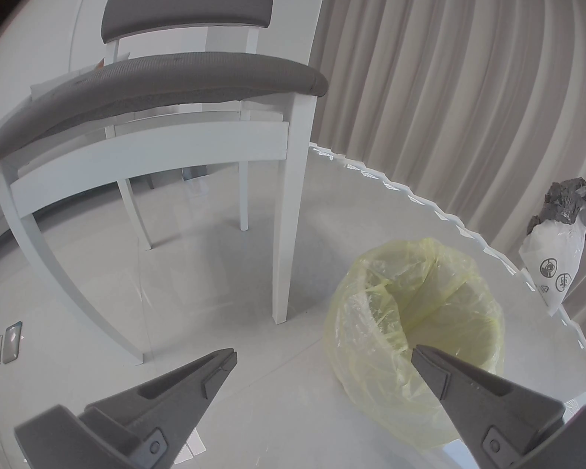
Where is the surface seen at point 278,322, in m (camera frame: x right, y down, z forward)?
(-0.035, 0.194, 0.402)

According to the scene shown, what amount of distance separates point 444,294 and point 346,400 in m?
0.273

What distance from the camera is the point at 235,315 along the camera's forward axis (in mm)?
422

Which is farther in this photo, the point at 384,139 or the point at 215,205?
the point at 384,139

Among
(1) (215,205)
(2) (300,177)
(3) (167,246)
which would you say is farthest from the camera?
(1) (215,205)

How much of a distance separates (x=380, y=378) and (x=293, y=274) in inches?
16.03

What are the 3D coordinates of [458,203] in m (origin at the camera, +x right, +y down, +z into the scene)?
(1.039, -0.231, 0.954)

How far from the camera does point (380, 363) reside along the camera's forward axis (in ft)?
0.482

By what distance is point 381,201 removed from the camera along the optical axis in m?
1.051

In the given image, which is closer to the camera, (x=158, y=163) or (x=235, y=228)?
(x=158, y=163)

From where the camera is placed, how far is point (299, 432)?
23.4 centimetres

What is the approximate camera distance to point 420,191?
113.2cm

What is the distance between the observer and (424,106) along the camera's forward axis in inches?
37.48

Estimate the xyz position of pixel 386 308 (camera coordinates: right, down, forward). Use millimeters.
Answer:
(107, 85, 193)

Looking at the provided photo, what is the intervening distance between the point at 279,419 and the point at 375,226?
2.537 feet

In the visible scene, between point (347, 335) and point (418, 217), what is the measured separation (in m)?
1.029

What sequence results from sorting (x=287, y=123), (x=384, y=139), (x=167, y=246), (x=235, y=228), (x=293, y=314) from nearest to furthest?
1. (x=287, y=123)
2. (x=293, y=314)
3. (x=167, y=246)
4. (x=235, y=228)
5. (x=384, y=139)

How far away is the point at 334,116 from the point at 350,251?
4.958 ft

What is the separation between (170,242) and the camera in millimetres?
603

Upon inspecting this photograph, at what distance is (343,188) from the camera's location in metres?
1.108

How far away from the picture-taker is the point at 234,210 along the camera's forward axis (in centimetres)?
79.0

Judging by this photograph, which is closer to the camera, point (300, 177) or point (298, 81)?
point (298, 81)

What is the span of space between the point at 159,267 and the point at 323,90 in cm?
59.8
